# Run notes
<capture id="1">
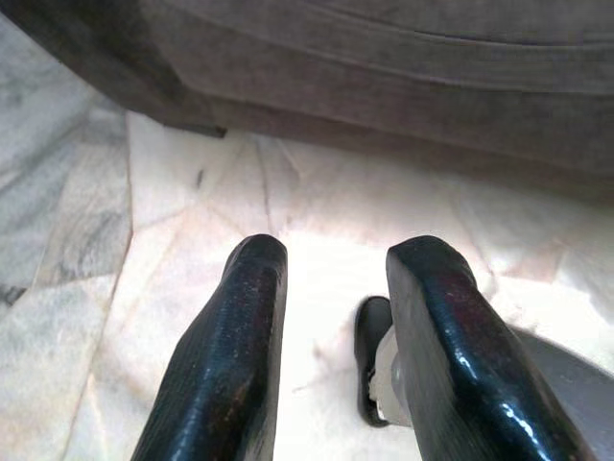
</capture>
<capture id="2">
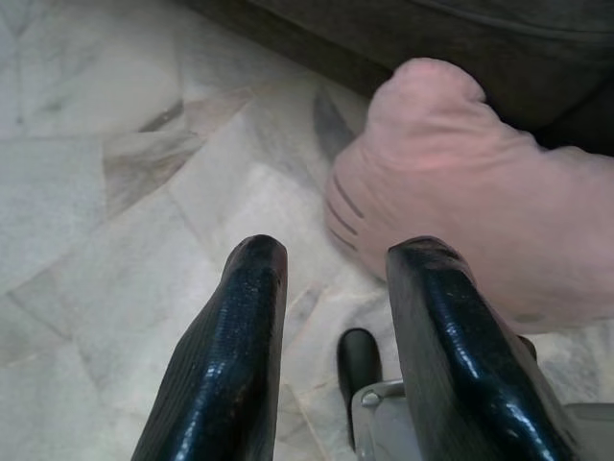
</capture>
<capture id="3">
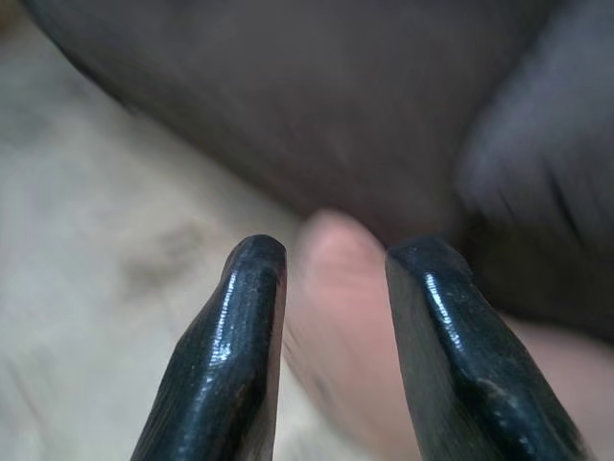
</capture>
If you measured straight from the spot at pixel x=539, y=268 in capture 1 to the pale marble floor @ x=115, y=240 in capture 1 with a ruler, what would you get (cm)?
I'd say 72.9 centimeters.
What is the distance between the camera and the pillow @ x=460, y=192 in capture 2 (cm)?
40.2 centimeters.
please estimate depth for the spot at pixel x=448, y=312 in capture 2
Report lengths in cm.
6.4 centimeters or so.
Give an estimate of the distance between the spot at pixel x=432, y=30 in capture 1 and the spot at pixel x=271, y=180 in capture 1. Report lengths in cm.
That's roughly 43.4 centimeters.
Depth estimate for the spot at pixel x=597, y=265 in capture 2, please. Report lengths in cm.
40.6 centimeters, roughly.
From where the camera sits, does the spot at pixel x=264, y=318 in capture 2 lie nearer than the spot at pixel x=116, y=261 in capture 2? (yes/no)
Yes
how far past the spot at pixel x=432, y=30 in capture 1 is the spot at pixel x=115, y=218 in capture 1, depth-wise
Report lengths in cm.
38.1 centimeters, approximately.
